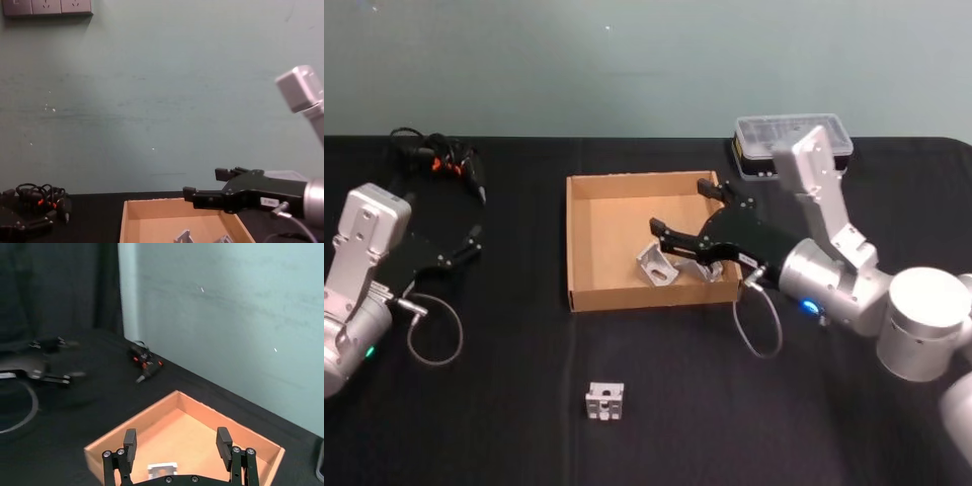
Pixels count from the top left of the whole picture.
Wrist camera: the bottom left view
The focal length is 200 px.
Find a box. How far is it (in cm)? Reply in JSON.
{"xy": [172, 440], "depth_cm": 33.6}
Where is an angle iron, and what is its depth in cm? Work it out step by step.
Position in the image: (162, 468)
Endpoints: (148, 472), (177, 467)
Size in the image = √((177 - 148)² + (472 - 467)²) = 29 px
Physical size ≈ 3.6 cm
Depth = focal length · physical size / size in the image = 200 · 3.6 / 29 = 24.8 cm
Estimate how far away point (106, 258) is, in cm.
86.3
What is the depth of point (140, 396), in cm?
44.2
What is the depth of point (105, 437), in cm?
28.7
